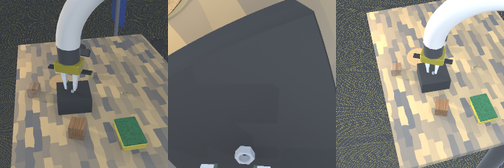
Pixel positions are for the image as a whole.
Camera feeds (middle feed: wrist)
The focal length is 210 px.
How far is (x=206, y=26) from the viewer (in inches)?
5.33

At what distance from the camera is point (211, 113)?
10.0cm

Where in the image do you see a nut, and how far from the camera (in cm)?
(244,157), 11.3 cm

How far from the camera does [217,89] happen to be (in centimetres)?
9.4

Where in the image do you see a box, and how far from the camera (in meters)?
(246, 101), 0.097 meters

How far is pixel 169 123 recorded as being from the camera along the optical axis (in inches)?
4.10

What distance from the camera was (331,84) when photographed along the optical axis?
9.1 cm

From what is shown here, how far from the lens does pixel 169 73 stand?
0.092m

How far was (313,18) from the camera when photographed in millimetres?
77

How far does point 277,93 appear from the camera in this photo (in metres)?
0.094
